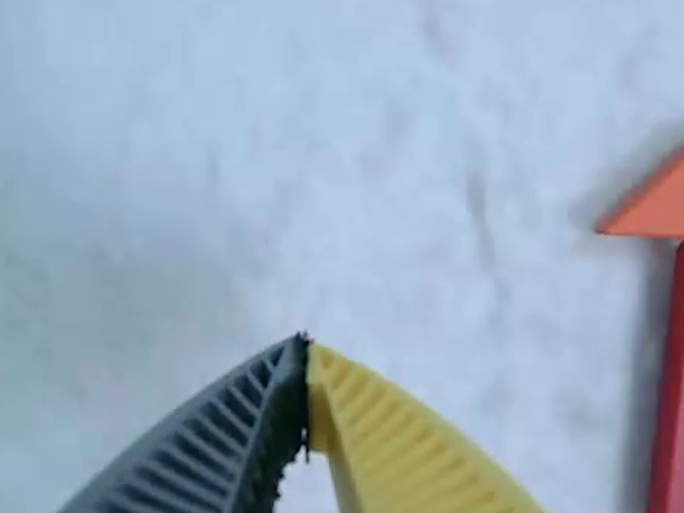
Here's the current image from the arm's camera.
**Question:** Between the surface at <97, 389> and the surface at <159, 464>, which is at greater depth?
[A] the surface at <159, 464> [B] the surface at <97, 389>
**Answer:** B

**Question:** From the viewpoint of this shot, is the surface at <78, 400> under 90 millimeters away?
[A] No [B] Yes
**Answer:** A

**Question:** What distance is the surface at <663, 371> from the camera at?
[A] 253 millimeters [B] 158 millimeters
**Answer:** B

